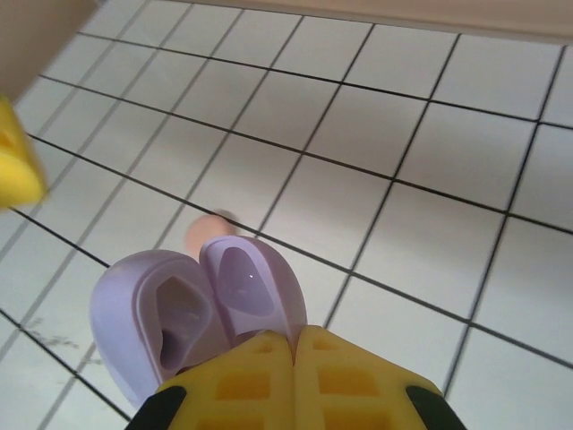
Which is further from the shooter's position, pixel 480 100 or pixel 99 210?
pixel 99 210

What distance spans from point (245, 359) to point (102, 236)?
1.273ft

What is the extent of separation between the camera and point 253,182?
14.97 inches

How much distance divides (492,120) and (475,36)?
0.116 meters

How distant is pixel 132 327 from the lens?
0.070 meters

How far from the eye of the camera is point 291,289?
84 mm

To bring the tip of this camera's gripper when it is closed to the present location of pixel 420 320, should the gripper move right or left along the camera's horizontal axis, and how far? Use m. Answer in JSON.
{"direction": "right", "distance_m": 0.105}

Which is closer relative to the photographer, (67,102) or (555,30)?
(555,30)

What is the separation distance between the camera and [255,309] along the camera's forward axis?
8.5cm

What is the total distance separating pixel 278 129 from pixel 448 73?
0.191 m

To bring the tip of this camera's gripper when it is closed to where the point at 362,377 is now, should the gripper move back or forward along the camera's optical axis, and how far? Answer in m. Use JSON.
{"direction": "back", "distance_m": 0.024}

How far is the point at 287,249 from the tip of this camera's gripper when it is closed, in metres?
0.244

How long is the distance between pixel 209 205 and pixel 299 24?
278 mm

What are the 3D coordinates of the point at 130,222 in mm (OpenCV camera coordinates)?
(-178, 4, 402)

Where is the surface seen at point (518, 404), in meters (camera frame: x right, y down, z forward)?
(0.162, 0.129, 0.243)

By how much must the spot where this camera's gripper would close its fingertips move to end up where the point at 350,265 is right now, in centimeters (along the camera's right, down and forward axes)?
(5.5, 0.7, 22.2)

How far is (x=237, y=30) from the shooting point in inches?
19.53

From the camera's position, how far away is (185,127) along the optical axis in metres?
0.442

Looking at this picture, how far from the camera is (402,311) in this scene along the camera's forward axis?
0.288 m

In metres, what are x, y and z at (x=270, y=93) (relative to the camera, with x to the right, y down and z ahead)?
(-0.019, -0.151, 0.428)

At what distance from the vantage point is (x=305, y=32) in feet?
1.497

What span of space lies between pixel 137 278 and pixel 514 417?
28.1 cm

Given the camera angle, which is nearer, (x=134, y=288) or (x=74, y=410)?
(x=134, y=288)

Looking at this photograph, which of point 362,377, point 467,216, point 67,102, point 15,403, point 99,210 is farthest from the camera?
point 67,102

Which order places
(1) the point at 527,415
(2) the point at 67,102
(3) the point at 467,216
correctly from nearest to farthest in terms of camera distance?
(1) the point at 527,415 → (3) the point at 467,216 → (2) the point at 67,102

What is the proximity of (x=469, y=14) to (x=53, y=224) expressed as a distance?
0.547 m

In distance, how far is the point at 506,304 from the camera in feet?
0.887
